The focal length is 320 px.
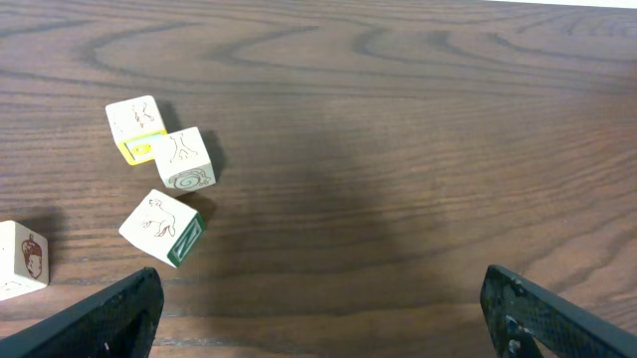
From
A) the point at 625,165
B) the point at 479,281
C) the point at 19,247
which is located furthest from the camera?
the point at 625,165

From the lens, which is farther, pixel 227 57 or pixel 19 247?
pixel 227 57

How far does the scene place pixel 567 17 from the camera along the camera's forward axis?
41.5 cm

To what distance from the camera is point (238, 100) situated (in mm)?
260

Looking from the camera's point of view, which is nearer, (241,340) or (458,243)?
(241,340)

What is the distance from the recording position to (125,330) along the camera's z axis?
0.269 ft

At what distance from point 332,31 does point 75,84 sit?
0.228 metres

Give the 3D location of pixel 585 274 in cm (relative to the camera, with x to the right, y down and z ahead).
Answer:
(19.7, 7.1, 23.3)

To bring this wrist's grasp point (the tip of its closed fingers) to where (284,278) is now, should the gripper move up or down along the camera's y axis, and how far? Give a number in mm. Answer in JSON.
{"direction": "down", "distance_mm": 28}

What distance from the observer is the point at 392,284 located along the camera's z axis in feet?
0.682

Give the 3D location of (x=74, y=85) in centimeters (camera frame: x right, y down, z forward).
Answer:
(-18.2, -7.0, 24.2)

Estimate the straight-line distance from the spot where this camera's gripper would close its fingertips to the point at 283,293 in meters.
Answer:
0.108

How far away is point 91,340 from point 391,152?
0.227m

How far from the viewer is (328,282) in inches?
7.97

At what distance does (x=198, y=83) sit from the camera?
0.860 feet

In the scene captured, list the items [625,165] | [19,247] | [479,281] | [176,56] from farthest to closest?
[625,165]
[176,56]
[479,281]
[19,247]

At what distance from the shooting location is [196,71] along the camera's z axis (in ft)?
0.877

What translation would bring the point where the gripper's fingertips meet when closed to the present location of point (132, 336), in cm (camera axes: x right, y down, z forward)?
(-4.8, 0.7, -1.1)

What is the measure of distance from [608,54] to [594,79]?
6.3 centimetres

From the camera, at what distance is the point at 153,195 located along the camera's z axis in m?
0.181

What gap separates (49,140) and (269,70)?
0.555 ft

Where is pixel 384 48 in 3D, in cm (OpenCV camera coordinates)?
(6.9, -13.0, 32.3)

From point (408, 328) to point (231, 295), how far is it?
0.358 ft

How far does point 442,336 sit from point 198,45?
11.54 inches

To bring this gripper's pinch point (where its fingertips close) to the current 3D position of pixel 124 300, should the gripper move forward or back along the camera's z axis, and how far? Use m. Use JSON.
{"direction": "back", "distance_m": 0.017}

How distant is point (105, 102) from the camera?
0.238m
